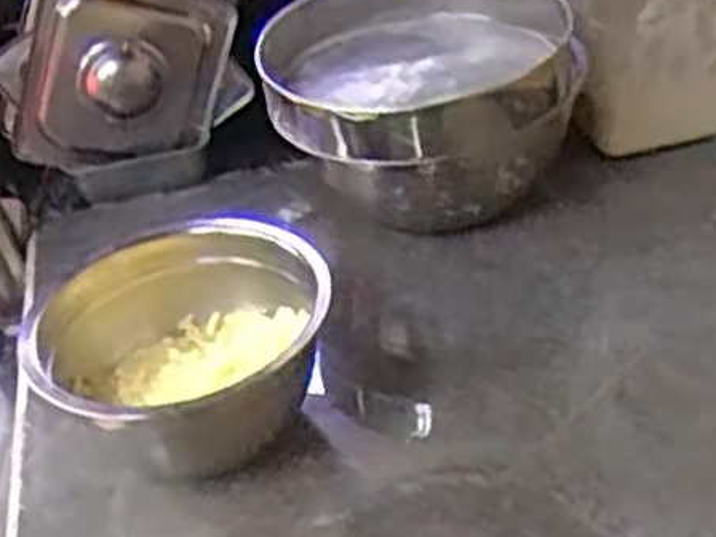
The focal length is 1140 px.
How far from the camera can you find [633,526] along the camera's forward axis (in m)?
0.690

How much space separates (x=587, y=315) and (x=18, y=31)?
560 millimetres

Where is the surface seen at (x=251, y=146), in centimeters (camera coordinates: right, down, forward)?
(-9.8, -11.3, 105.5)

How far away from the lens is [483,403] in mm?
857

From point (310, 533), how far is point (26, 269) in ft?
1.481

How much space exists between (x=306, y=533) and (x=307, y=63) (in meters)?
0.418

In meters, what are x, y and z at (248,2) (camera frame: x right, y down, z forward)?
(-0.101, -0.245, 1.053)

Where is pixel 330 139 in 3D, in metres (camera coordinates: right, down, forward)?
(-0.021, -0.097, 0.862)

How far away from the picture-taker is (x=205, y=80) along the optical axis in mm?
1050

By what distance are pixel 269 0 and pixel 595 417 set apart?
1.683 ft

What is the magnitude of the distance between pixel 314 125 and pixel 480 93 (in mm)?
143

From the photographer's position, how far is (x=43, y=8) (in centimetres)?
100.6

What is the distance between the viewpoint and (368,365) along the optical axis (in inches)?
37.47

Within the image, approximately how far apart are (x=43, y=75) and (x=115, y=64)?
6.6cm

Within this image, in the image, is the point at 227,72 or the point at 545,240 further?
the point at 227,72

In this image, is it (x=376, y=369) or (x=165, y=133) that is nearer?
(x=376, y=369)

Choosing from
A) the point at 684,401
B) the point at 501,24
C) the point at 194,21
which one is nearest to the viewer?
the point at 684,401

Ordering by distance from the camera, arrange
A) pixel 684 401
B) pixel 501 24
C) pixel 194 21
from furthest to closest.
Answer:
pixel 194 21 → pixel 501 24 → pixel 684 401

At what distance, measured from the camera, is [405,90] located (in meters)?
0.916

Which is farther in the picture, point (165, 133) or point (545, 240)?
point (165, 133)

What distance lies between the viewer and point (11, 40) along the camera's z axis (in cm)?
102.6

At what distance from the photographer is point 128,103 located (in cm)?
104.6

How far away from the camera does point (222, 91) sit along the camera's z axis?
105.5 cm
